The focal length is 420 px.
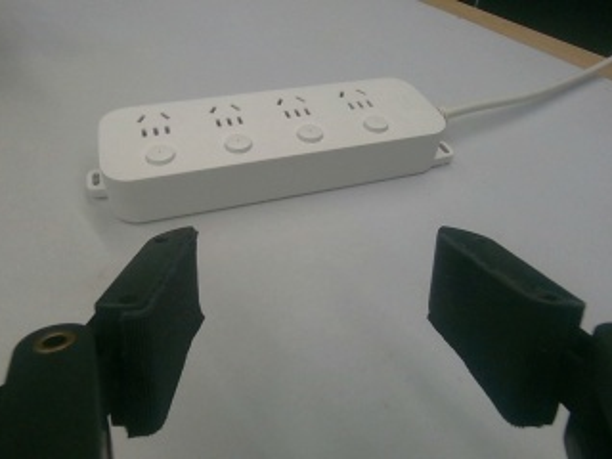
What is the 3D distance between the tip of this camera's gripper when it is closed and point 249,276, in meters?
0.098

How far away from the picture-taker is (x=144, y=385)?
0.227 ft

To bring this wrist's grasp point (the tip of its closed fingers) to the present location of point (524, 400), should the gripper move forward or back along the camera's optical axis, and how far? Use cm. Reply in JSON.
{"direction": "back", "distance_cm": 3.3}

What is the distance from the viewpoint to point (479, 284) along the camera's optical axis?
8.9cm

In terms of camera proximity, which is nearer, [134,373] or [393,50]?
[134,373]

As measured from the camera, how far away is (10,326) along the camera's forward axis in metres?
0.172

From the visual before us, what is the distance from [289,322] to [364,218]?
81 millimetres

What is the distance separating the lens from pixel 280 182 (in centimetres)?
23.3

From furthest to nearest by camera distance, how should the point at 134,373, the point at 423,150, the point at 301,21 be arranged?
the point at 301,21, the point at 423,150, the point at 134,373

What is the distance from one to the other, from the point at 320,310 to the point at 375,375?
0.038 m

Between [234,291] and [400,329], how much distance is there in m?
0.080

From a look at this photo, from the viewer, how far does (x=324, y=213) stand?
240mm

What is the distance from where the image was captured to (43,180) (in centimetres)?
23.2

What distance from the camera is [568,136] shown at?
1.037 ft

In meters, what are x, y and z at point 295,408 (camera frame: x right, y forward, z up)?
(-0.005, 0.166, -0.072)

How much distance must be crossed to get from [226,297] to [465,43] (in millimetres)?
352

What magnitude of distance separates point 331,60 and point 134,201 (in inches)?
9.19

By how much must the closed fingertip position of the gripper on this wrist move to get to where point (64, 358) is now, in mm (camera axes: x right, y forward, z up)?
(-35, -53, -11)

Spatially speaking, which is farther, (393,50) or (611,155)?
(393,50)

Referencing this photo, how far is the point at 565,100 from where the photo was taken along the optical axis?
35.2 cm

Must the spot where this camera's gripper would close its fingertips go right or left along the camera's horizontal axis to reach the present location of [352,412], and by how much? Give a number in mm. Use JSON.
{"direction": "right", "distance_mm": 20}

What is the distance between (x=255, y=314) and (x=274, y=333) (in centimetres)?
1.3

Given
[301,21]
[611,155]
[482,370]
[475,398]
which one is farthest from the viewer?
[301,21]

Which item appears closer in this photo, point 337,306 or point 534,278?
point 534,278

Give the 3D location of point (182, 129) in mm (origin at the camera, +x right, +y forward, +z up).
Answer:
(-69, 227, 56)

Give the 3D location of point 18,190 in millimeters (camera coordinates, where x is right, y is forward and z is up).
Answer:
(-167, 225, 23)

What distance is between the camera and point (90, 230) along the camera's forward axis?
0.213 meters
